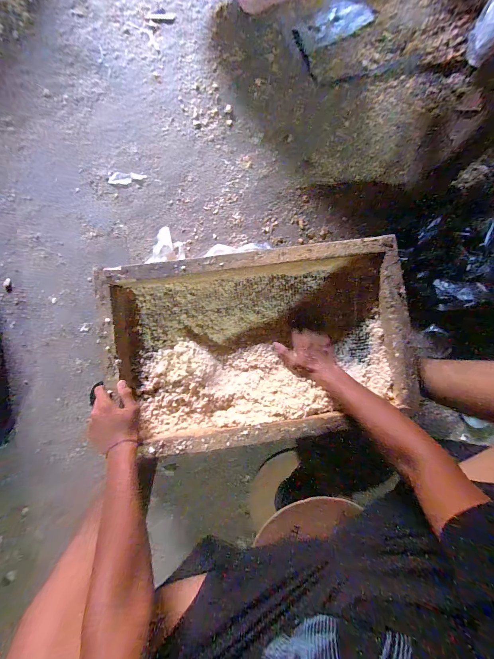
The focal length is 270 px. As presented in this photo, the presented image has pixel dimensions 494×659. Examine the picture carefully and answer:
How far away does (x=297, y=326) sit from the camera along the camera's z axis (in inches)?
24.84

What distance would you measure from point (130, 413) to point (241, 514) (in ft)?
1.665

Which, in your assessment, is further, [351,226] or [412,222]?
[351,226]

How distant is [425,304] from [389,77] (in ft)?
2.253

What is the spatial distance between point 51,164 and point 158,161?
0.338 m

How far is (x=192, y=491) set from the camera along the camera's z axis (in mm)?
827

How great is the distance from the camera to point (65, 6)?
836 mm

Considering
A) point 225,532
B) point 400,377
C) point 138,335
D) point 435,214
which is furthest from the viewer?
point 225,532

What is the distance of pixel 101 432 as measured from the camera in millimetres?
512

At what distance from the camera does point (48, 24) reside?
841mm

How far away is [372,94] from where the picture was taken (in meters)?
0.814

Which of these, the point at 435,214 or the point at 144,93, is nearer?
the point at 435,214

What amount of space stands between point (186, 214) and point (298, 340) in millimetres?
537

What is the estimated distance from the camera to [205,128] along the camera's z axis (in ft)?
2.743

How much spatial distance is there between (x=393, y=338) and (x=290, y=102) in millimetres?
780

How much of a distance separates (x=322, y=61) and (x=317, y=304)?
0.780 m

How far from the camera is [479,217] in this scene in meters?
0.664

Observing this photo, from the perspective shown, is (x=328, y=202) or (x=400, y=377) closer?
(x=400, y=377)

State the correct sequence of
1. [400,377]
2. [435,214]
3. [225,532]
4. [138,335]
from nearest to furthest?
[400,377]
[138,335]
[435,214]
[225,532]

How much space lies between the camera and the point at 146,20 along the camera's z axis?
851 millimetres

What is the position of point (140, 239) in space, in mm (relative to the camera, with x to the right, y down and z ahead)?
(-329, -278, 835)

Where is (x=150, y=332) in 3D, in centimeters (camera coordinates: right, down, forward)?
(-21.7, 0.8, 61.0)

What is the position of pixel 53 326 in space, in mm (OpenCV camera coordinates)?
(-582, -8, 815)
